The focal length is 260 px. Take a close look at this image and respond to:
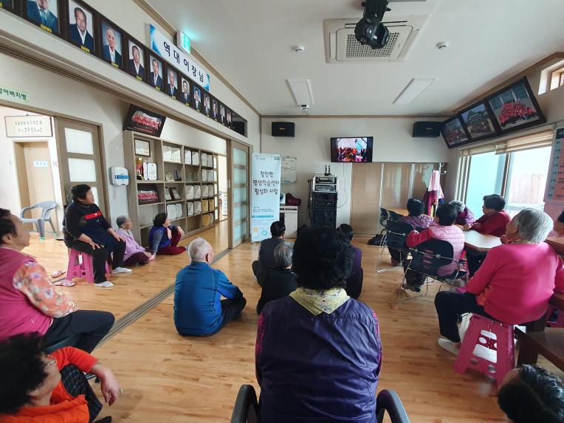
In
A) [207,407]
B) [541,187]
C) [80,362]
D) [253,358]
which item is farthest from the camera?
[541,187]

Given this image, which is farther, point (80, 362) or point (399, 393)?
point (399, 393)

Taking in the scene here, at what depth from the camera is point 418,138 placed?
19.1 ft

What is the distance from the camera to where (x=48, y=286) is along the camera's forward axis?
151 centimetres

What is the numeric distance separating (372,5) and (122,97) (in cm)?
231

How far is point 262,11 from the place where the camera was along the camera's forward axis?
2.51 meters

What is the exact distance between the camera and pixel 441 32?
260 cm

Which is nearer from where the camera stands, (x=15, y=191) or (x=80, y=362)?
(x=80, y=362)

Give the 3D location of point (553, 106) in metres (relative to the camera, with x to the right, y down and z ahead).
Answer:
(3.39, -1.30, 2.97)

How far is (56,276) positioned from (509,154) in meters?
6.83

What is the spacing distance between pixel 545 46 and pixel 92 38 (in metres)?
4.41

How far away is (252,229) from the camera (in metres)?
5.60

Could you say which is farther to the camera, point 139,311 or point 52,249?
point 52,249

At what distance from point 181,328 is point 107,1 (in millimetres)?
2606

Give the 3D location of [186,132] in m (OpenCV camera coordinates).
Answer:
(-1.98, -1.66, 5.81)

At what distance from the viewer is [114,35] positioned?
85.6 inches

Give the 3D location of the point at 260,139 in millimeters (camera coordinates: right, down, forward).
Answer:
(-475, -1720, 6464)

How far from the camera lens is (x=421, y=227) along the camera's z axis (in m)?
3.18

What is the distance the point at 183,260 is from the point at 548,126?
5.45 m

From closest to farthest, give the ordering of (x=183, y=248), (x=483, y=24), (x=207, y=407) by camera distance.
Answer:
(x=207, y=407) < (x=483, y=24) < (x=183, y=248)

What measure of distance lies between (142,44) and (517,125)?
473 centimetres

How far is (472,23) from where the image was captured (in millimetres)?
2428

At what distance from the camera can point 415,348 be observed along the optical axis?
200 cm
